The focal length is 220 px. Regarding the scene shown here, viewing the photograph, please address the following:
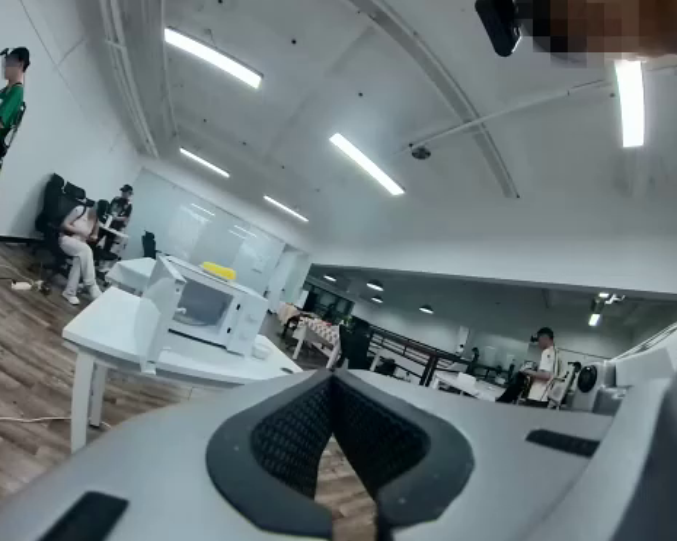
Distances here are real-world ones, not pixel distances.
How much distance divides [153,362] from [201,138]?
633.4cm

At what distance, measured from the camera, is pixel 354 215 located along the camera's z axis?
5.410 metres

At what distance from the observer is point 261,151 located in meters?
4.712

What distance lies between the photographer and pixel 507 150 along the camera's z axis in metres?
2.089

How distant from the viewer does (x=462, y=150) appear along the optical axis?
8.477 feet

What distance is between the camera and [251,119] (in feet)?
12.045

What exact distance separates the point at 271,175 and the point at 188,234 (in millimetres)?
2670

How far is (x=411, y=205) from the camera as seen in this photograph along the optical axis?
412.0 centimetres

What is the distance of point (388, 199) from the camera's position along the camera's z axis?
14.963 ft

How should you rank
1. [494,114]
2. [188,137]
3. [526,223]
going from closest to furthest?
[494,114], [526,223], [188,137]

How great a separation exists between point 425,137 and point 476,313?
15.246ft

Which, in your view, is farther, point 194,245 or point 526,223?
point 194,245

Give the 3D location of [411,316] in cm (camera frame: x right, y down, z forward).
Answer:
(201.8, 127.7, 590.0)

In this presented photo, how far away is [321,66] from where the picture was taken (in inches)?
85.04

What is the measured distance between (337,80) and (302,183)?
3450mm

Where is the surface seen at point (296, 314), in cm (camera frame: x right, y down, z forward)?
(-86.2, 91.5, 440.7)

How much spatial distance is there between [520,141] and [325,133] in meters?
2.952

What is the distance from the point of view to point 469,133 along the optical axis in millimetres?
2064

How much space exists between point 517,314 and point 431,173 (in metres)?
4.306

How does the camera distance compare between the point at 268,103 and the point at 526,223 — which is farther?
the point at 268,103

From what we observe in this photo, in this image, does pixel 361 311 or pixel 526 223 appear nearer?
pixel 526 223

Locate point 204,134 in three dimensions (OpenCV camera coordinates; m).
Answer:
(-3.327, -3.400, 4.401)

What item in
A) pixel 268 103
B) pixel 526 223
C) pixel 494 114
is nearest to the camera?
pixel 494 114
